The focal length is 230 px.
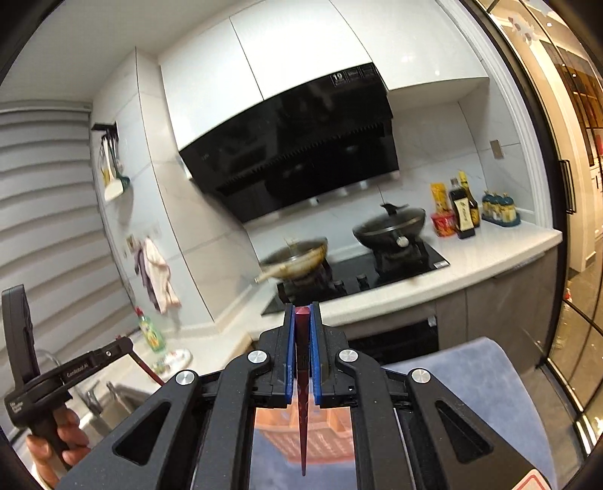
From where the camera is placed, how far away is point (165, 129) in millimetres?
835

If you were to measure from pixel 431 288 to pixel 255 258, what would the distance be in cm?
100.8

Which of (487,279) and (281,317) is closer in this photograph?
(487,279)

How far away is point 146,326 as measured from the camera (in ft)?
2.790

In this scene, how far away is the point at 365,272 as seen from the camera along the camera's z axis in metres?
0.971

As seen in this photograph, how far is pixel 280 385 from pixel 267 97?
3.159ft

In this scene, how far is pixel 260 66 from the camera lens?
0.724m

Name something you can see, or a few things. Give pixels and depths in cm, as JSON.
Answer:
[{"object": "basket", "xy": [326, 435], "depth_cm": 27.0}, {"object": "tabletop", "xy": [470, 384], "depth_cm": 32.2}]

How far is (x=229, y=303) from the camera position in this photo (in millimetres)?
1016

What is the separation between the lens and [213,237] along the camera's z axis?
1.047 m

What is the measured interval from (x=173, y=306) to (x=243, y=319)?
329 millimetres

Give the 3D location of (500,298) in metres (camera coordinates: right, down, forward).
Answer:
(0.714, 0.163, 0.609)

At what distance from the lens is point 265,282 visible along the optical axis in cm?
138.5

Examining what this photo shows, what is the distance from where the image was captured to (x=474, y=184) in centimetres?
102.0

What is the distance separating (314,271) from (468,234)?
73.0 centimetres

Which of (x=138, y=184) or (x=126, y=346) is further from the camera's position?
(x=138, y=184)

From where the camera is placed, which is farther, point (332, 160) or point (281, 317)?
point (332, 160)

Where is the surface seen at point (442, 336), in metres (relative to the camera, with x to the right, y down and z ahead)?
(0.502, 0.298, 0.698)
